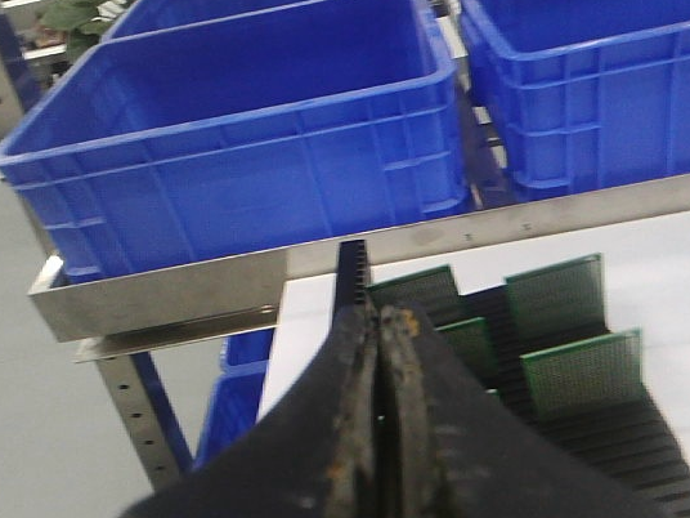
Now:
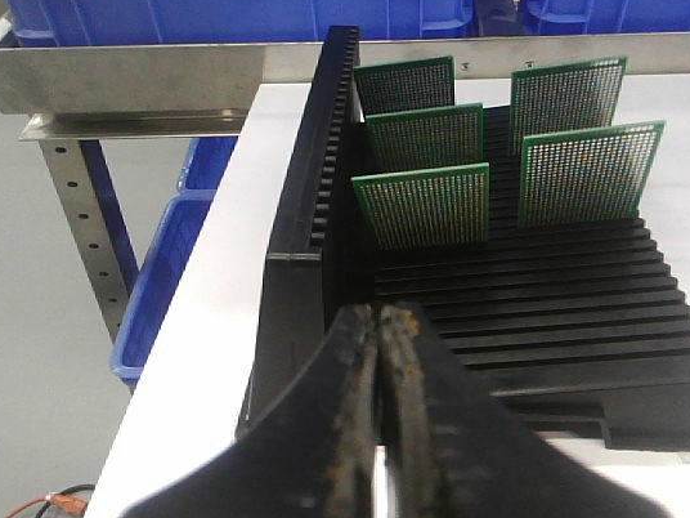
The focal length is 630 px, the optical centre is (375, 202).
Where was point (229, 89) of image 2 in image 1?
[259, 289]
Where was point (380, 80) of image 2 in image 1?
[390, 292]
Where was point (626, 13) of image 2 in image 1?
[604, 170]
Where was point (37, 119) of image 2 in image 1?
[89, 340]
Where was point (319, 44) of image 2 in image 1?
[335, 243]
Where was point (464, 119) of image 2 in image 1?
[467, 332]
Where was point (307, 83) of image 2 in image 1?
[328, 274]
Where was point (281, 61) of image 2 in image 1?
[303, 258]
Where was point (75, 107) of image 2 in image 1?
[123, 327]
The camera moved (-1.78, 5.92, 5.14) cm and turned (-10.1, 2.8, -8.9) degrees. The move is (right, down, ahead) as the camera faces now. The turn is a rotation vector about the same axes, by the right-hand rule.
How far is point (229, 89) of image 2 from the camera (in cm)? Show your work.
Match in image 1: (259, 289)
Lens distortion: small
With the camera's turn undone = (259, 289) rotated by (10.1, -2.8, 8.9) degrees = (224, 157)
Shift in y = 157 − 89 = 68 px
Pixels from centre = 157 − 202 = -45 px
Depth = (focal length × move down − pixels from centre × move ahead) / shift = (630 × 5.92 − (-45) × 5.14) / 68 = (3729.6 − (-231.3)) / 68 = 3960.9 / 68 = 58.2 cm
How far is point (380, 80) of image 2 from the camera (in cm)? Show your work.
Match in image 1: (390, 292)
Lens distortion: small
With the camera's turn undone = (390, 292) rotated by (10.1, -2.8, 8.9) degrees = (354, 180)
Shift in y = 180 − 80 = 100 px
Pixels from centre = 180 − 202 = -22 px
Depth = (focal length × move down − pixels from centre × move ahead) / shift = (630 × 5.92 − (-22) × 5.14) / 100 = (3729.6 − (-113.08)) / 100 = 3842.68 / 100 = 38.4 cm
